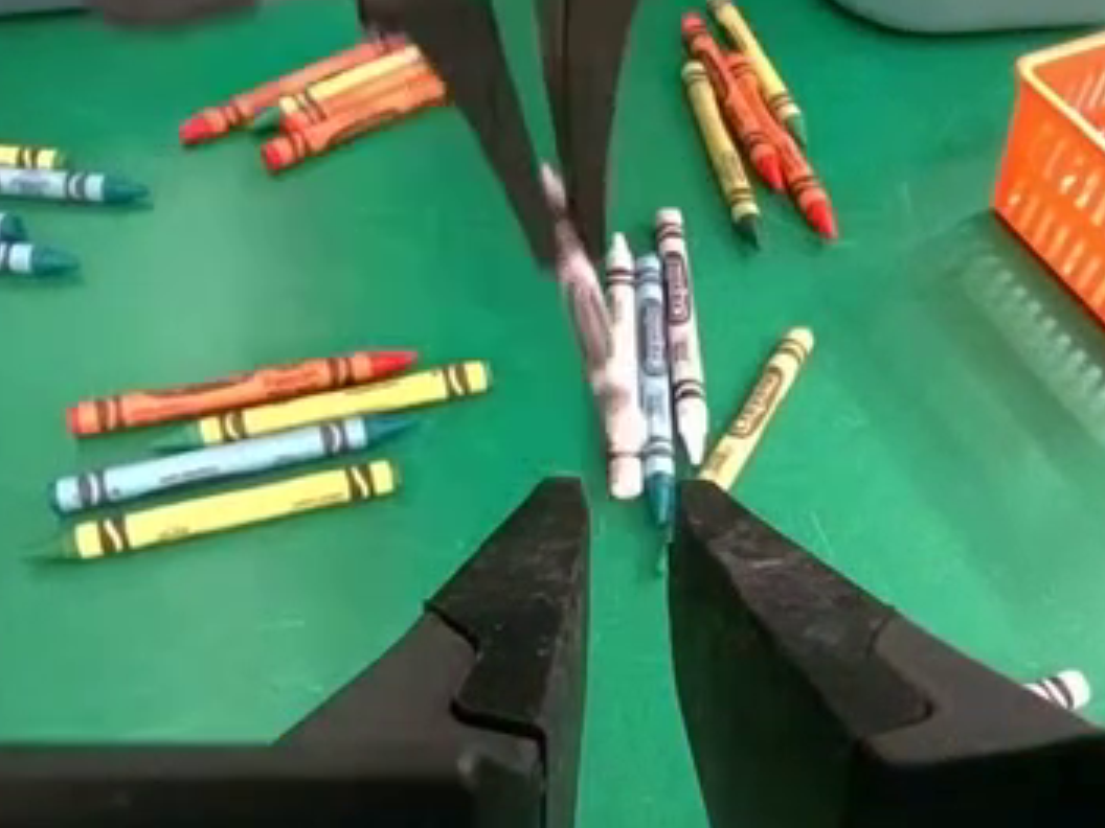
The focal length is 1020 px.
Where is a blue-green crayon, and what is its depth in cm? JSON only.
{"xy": [315, 443], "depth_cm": 26.9}
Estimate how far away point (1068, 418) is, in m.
0.30
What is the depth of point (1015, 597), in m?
0.27
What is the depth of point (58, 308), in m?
0.29
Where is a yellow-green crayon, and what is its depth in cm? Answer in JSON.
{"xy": [463, 381], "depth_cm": 28.5}
